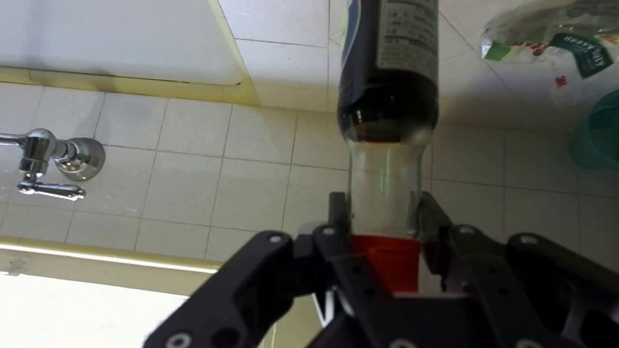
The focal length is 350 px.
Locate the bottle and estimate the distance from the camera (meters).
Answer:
(386, 103), 0.151 meters

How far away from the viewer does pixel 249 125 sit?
0.561 m

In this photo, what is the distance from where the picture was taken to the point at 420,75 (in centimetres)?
15.4

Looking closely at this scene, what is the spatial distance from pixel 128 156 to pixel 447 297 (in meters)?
0.569

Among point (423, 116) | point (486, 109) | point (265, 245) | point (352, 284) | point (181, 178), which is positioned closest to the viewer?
point (352, 284)

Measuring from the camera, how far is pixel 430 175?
542mm

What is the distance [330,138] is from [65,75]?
0.441 m

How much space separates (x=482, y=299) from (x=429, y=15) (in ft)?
0.427

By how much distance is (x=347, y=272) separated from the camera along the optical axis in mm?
95

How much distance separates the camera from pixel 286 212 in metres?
0.532

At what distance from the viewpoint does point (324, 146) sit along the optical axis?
55.1cm

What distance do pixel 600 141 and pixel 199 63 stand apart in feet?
1.735

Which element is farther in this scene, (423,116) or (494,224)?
(494,224)

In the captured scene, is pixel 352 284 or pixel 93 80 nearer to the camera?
pixel 352 284

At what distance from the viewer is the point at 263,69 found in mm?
458

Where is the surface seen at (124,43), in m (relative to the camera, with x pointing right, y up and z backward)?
(-0.266, 0.186, -0.501)

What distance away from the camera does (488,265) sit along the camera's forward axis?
0.099m

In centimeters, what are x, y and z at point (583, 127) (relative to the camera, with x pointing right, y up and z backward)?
(32.3, 5.7, -42.2)
